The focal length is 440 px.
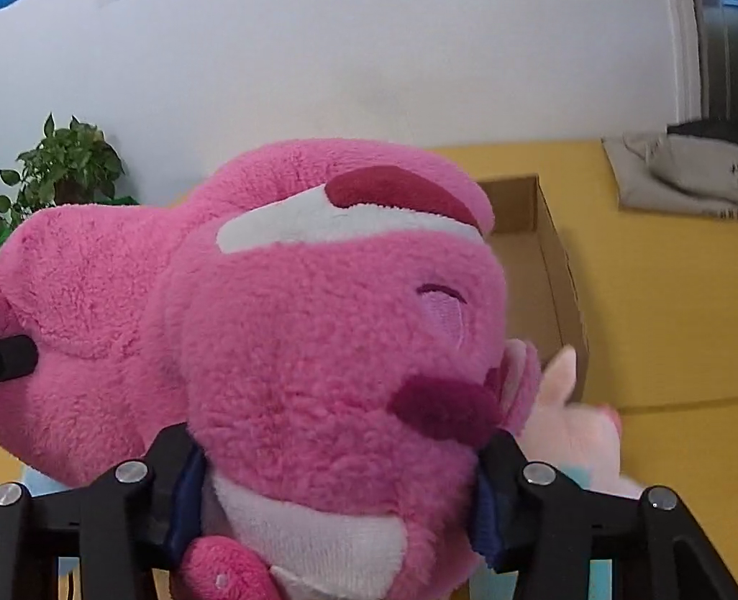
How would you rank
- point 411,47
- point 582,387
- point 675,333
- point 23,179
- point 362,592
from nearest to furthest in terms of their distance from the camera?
1. point 362,592
2. point 582,387
3. point 675,333
4. point 411,47
5. point 23,179

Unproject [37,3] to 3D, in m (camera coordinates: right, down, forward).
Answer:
(-1.147, -1.025, 0.962)

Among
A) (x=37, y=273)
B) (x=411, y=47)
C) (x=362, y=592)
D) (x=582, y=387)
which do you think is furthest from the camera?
(x=411, y=47)

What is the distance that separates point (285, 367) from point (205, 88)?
1.23 metres

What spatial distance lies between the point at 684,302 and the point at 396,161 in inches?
17.81

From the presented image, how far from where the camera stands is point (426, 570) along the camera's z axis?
0.07 metres

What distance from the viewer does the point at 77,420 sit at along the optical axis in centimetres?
12.5

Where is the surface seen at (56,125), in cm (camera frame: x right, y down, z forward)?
(-115.0, -63.2, 125.0)

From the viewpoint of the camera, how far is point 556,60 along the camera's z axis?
2.714 feet

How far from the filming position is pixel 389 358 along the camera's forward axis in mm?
78

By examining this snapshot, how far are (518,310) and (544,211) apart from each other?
0.13 metres

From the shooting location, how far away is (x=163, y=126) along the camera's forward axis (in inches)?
45.85

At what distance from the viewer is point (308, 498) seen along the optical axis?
0.07 metres

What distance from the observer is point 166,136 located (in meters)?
1.18

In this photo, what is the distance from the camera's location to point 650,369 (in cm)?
35.2

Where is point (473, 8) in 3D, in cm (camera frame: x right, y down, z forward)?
(24.5, -63.2, 80.7)

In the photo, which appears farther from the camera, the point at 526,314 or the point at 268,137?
the point at 268,137

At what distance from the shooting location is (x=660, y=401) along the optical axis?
0.32m

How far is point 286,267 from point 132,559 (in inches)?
2.37

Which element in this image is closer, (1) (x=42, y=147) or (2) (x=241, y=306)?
(2) (x=241, y=306)

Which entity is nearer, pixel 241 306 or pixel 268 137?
pixel 241 306

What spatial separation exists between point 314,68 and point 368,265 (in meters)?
1.06

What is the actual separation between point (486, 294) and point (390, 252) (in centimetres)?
2.2
